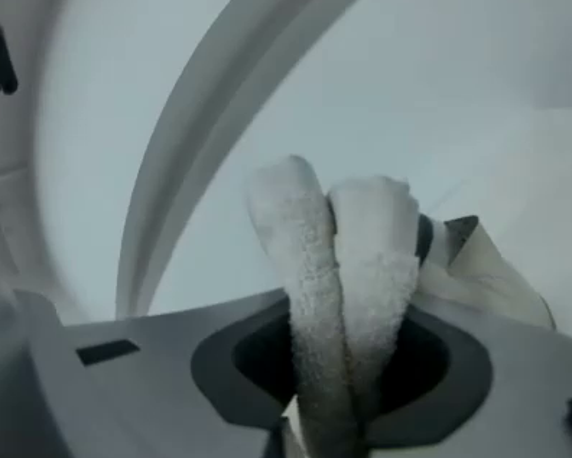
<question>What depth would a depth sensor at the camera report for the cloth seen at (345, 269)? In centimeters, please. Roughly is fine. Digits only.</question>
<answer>8</answer>
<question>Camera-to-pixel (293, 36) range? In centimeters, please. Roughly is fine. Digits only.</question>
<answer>42</answer>
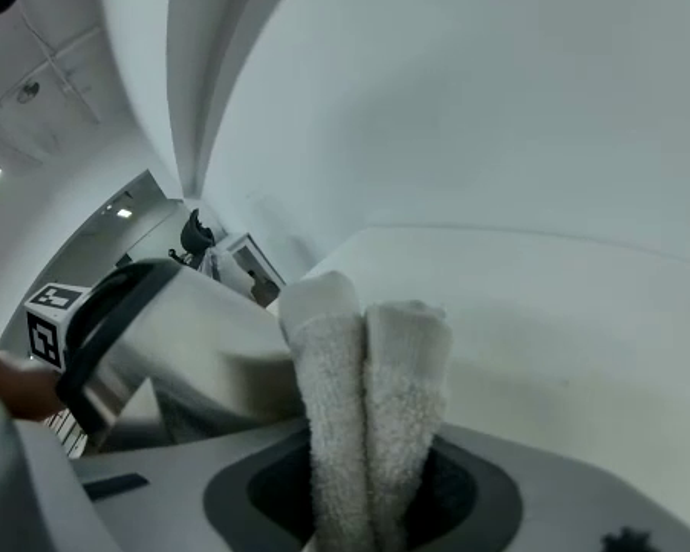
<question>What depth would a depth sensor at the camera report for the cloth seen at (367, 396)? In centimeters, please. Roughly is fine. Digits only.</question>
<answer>7</answer>
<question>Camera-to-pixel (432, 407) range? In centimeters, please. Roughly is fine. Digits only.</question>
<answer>7</answer>
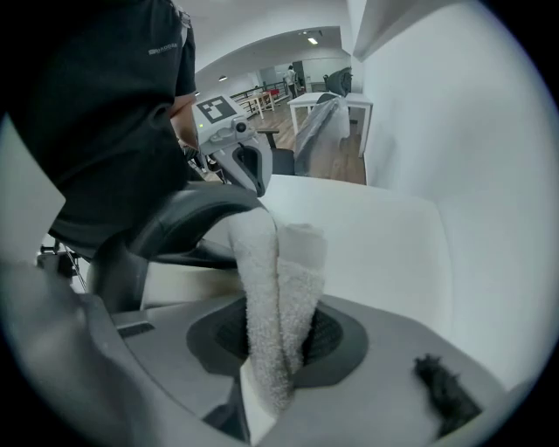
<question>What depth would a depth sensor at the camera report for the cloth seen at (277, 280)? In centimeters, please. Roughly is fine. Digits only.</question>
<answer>8</answer>
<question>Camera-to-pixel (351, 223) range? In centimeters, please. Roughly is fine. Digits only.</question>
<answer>26</answer>
